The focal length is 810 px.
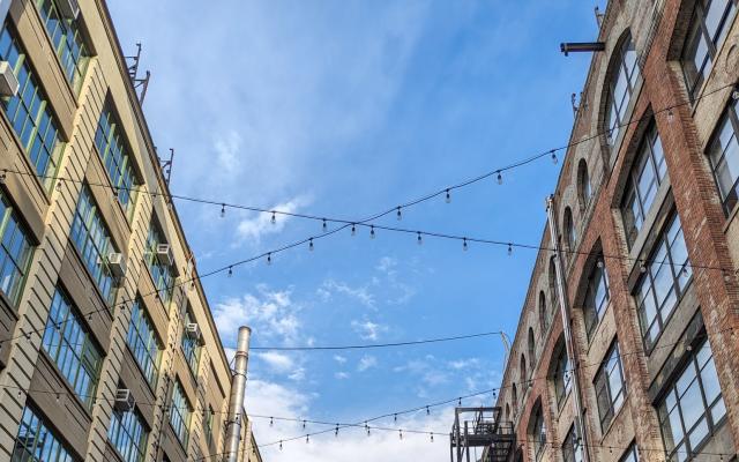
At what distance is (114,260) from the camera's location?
23438 mm

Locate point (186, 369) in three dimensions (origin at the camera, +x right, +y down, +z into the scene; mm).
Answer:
(-7325, 5523, 32469)

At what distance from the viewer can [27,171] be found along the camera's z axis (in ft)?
58.0

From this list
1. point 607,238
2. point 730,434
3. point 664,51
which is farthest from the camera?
point 607,238

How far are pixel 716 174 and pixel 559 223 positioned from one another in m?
12.5

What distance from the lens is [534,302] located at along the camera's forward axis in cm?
3444

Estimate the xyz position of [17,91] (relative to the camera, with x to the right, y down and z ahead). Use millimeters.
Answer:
(-7585, -3001, 17500)

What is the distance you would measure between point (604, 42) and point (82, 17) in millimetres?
14681

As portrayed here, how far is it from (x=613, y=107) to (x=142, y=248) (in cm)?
1536

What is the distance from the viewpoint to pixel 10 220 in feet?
56.7

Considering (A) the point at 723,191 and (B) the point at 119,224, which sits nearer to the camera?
(A) the point at 723,191

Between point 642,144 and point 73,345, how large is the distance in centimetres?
1578

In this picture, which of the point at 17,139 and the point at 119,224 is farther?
the point at 119,224

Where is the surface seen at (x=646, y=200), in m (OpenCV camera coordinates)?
(7.25, -0.80, 21.28)

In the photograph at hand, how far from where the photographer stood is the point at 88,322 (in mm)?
21531

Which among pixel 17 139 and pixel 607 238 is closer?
pixel 17 139

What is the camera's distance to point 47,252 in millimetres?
18844

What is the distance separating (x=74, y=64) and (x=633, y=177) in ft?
49.7

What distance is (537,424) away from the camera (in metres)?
34.5

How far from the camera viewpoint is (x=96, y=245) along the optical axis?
74.5 ft

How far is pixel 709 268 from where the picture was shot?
16328 mm

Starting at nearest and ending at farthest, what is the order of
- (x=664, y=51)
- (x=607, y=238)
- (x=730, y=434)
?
(x=730, y=434)
(x=664, y=51)
(x=607, y=238)

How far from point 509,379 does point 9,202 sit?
28.5m
